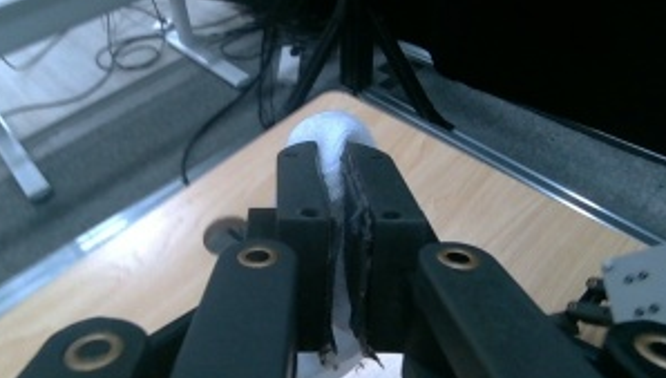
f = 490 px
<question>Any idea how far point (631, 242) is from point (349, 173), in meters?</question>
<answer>Looks like 0.45 meters.</answer>
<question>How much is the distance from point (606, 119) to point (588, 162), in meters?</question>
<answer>The distance is about 0.33 meters.</answer>
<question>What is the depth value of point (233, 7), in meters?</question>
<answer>Roughly 2.17 meters from the viewpoint.</answer>
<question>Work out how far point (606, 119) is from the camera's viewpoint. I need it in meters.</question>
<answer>1.16 meters, roughly.</answer>
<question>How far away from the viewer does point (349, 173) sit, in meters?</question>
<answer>About 0.10 meters from the camera.</answer>
